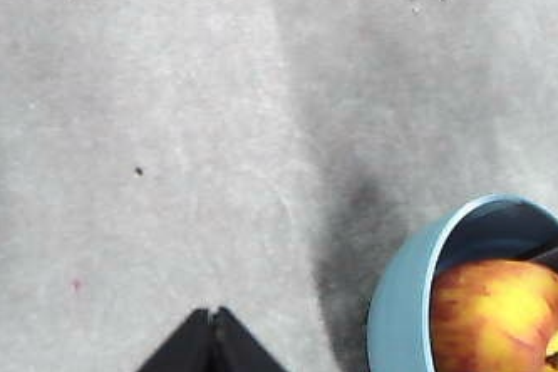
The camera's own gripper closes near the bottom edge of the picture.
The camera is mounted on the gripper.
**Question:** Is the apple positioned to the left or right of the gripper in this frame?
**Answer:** Right.

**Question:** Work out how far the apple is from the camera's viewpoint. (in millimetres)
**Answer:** 276 mm.

